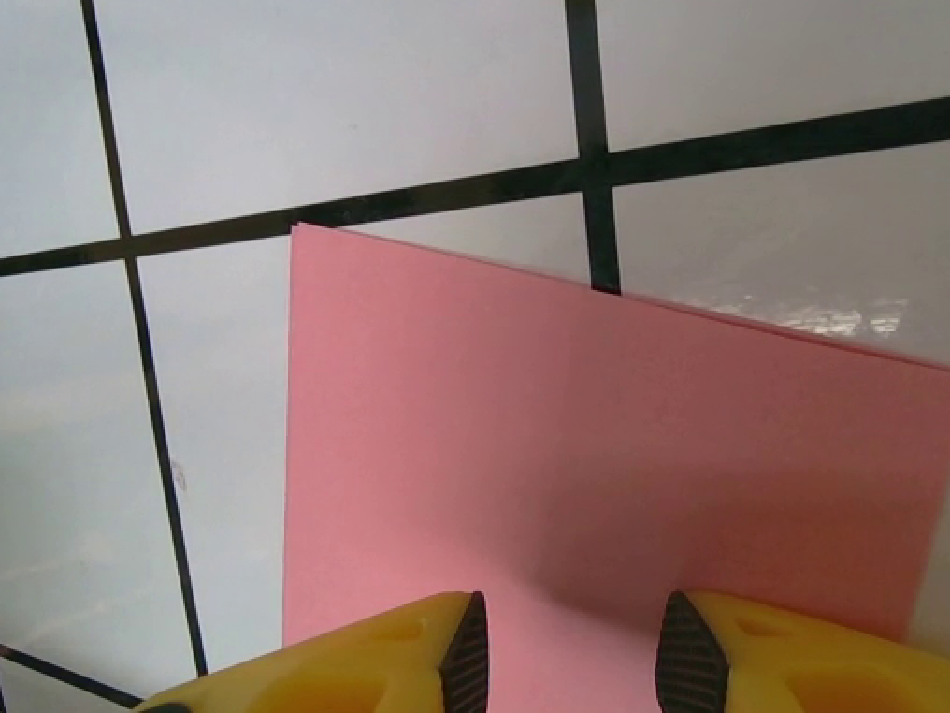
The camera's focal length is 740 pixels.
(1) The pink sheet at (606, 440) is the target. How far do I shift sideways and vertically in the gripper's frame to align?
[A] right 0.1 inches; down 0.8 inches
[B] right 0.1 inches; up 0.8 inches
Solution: [B] right 0.1 inches; up 0.8 inches
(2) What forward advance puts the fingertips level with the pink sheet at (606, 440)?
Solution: 0.4 inches
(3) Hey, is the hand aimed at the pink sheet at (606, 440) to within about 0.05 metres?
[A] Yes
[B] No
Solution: [A] Yes
